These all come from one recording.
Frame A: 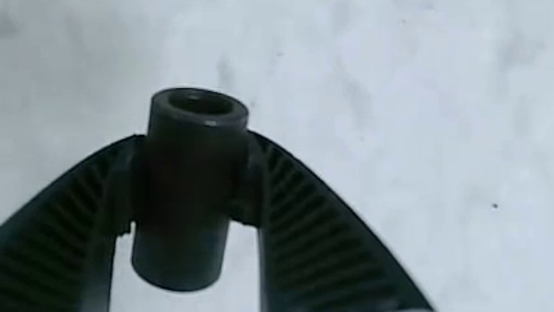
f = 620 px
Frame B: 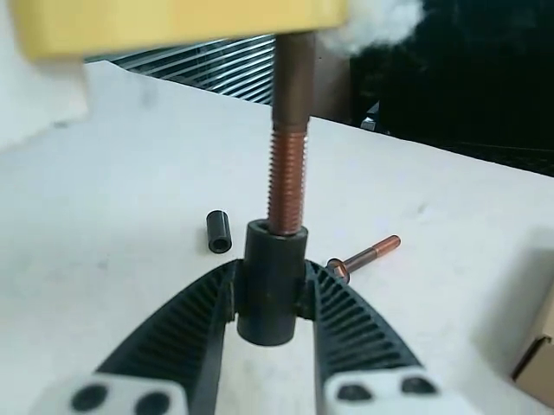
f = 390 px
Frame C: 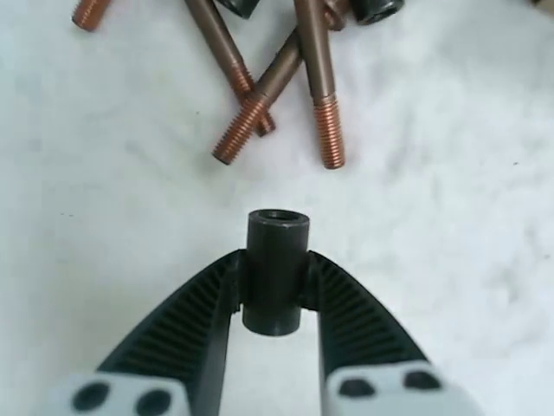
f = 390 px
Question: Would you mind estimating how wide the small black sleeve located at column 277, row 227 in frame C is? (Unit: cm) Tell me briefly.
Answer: roughly 1.6 cm

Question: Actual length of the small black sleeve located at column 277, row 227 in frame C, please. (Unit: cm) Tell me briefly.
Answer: About 4.1 cm.

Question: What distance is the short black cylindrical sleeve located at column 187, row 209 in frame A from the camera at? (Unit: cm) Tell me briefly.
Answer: 11.8 cm, roughly.

